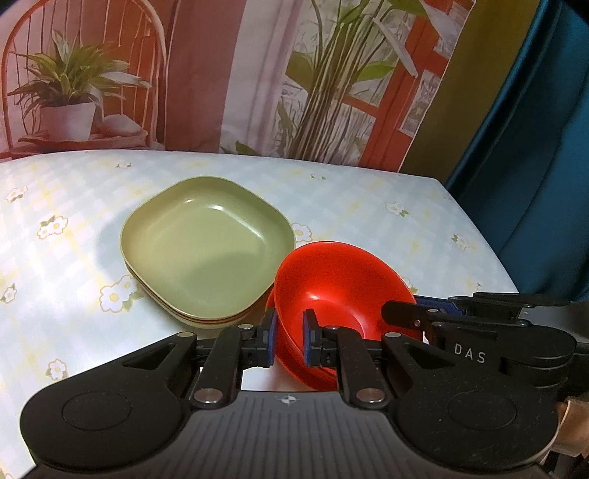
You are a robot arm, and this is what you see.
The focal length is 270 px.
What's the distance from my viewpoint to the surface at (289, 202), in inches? It's 14.8 inches away.
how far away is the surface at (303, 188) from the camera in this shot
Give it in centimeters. Maybe 40.7 centimeters.
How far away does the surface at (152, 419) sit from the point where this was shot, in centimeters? Depth: 4.6 centimeters.
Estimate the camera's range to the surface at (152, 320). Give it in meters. The surface at (152, 320) sits about 0.219 meters away.
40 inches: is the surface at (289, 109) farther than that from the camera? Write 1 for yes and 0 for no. 0
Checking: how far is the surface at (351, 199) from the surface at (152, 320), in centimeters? Estimated: 32.8 centimeters.
